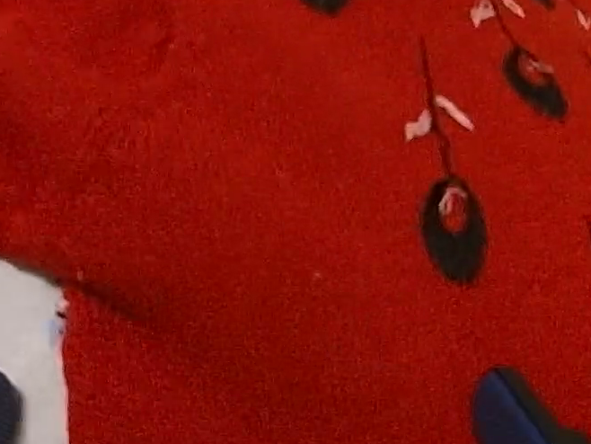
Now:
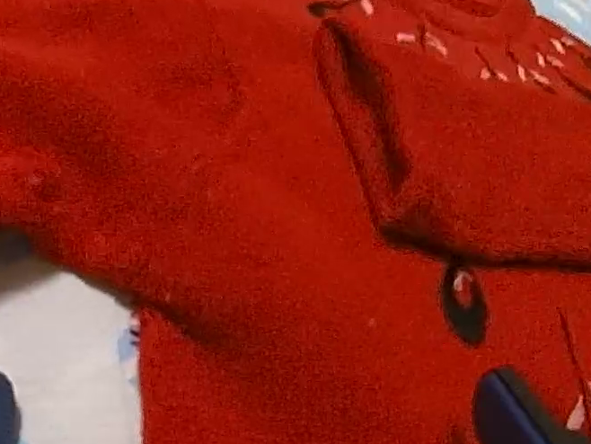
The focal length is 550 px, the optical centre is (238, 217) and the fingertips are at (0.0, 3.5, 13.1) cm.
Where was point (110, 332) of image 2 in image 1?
[41, 318]
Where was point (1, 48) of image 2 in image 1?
out of view
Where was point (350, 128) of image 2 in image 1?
[306, 43]
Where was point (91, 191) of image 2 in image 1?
[11, 171]
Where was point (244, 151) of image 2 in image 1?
[178, 92]
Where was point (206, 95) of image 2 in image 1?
[132, 38]
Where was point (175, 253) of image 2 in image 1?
[102, 222]
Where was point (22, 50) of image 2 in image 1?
out of view
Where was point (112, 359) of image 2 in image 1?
[43, 348]
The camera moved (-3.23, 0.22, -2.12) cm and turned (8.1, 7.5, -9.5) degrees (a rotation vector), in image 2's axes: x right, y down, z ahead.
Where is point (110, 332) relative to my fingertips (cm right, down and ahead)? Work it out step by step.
In image 1: (41, 318)
Lens distortion: large, but it has little effect on this depth
Without the rotation = (41, 318) rotated by (-8.1, -7.5, 9.5) degrees = (-76, 366)
Parallax in x = -76 - 110 = -186 px
Pixels from centre = -76 - 238 = -314 px
Depth = (focal length · move right - pixels from centre · move ahead) / parallax = (550 · (-3.23) - (-314) · (-2.12)) / (-186) = (-1776.5 - 665.68) / (-186) = -2442.18 / (-186) = 13.1 cm
Right of the camera = (x - centre x) · depth / focal length = (110 - 238) · 13.1 / 550 = -3.0 cm
Down from the camera = (y - centre y) · depth / focal length = (332 - 217) · 13.1 / 550 = 2.7 cm
From the fingertips = (right, down, depth) - fingertips = (-3.0, 2.7, 13.1) - (0.0, 3.5, 13.1) = (-3.0, -0.8, 0.0) cm
Is that point where the fingertips would close? maybe
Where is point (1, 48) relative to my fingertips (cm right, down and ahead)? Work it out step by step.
In image 1: out of view, so can't triangulate
Depth by eye ≈ 16.0 cm
Right of the camera ≈ -7.7 cm
Down from the camera ≈ -5.5 cm
From the fingertips = (right, down, depth) - fingertips = (-7.7, -5.5, 16.0) - (0.0, 3.5, 13.1) = (-7.7, -9.0, 2.9) cm
Is that point where the fingertips would close? no
